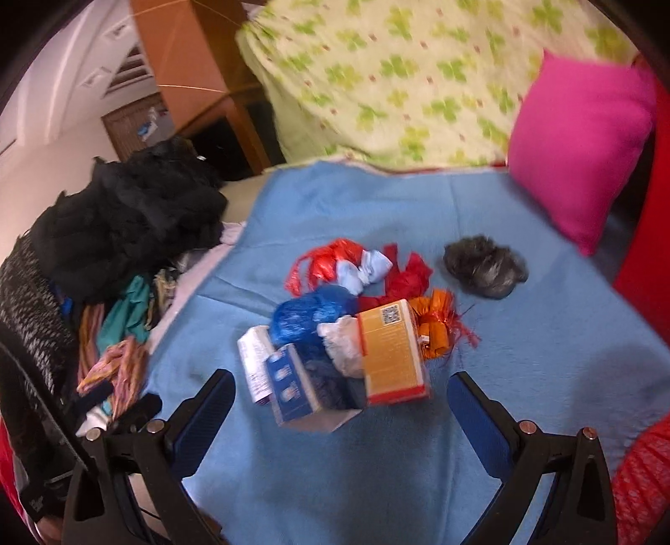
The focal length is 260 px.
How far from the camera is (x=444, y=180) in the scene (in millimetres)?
496

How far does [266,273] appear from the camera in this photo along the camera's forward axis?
18.34 inches

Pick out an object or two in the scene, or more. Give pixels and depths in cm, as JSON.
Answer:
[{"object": "pale blue wad", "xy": [371, 266], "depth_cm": 32.2}, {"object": "blue blanket", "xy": [377, 461], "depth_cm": 18.4}, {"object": "blue plastic bag", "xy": [310, 319], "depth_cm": 25.2}, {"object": "dark grey bag", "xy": [486, 266], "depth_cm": 23.5}, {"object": "white crumpled bag", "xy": [341, 344], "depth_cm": 22.6}, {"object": "red bag", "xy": [327, 262], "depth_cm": 33.7}]

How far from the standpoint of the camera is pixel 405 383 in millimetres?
164

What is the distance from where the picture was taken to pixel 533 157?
323 millimetres

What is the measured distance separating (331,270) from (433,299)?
14.3 cm

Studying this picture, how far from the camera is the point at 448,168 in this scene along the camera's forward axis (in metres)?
0.545

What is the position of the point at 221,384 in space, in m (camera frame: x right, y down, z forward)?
(-0.050, 0.038, 0.097)

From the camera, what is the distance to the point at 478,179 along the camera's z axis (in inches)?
18.03

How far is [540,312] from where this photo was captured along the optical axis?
0.697 feet

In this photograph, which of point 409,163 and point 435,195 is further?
point 409,163

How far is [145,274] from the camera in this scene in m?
0.525

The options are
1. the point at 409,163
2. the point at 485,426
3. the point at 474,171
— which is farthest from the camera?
the point at 409,163

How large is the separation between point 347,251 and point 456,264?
0.142 metres

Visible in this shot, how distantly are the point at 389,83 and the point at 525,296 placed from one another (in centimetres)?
82.1

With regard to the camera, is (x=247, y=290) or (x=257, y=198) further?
(x=257, y=198)

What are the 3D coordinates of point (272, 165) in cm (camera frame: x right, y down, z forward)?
(-27.1, -53.3, 94.0)

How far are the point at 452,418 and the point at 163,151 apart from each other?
1.220 m
